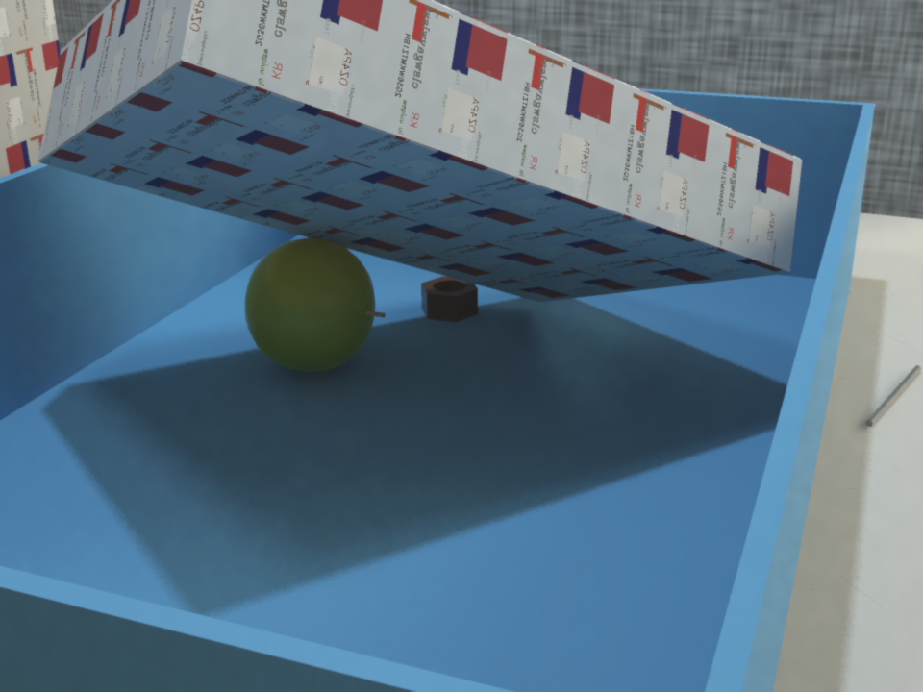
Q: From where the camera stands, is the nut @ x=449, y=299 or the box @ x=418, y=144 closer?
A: box
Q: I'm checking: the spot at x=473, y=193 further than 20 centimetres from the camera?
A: Yep.
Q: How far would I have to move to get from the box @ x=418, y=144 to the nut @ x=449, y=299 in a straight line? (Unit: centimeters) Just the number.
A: 26.0
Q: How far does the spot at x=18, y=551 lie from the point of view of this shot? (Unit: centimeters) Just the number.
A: 47.7
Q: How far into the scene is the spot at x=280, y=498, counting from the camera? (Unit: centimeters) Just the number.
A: 51.4
